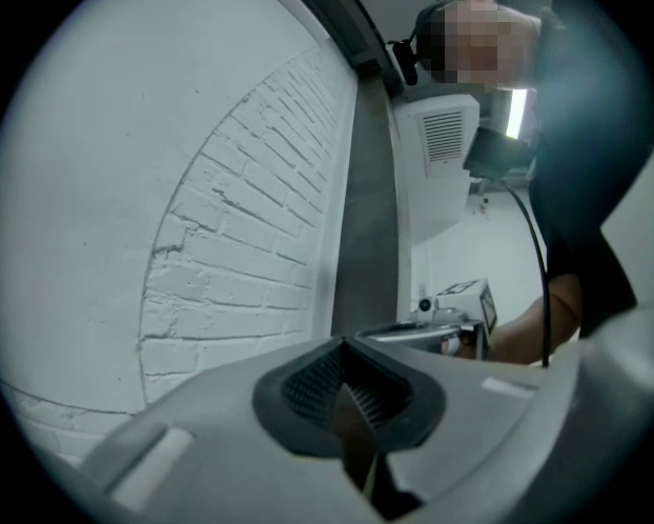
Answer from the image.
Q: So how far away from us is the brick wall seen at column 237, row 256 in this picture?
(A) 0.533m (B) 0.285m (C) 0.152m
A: B
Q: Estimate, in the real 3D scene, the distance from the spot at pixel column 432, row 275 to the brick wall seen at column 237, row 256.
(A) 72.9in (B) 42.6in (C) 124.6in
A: C
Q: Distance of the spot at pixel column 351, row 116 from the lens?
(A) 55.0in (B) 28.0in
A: B
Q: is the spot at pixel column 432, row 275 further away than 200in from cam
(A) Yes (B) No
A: B
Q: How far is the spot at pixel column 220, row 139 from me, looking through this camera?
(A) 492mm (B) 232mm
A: B
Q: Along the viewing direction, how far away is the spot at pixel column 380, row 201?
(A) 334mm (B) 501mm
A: B
